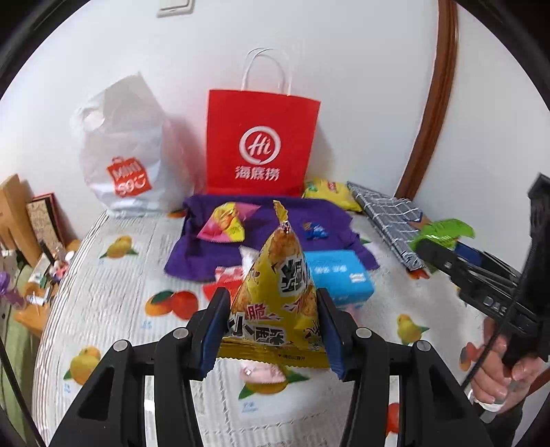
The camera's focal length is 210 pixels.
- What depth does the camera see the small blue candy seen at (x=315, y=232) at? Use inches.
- roughly 17.0 inches
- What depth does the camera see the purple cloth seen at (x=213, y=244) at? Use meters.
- roughly 0.378 meters
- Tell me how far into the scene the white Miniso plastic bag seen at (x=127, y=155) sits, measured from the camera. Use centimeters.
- roughly 31.0 centimeters
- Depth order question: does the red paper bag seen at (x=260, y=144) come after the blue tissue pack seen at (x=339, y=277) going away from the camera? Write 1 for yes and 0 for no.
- 1
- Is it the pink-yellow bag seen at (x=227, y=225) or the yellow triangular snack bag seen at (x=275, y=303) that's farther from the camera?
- the pink-yellow bag
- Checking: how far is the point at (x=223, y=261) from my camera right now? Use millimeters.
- roughly 310 millimeters
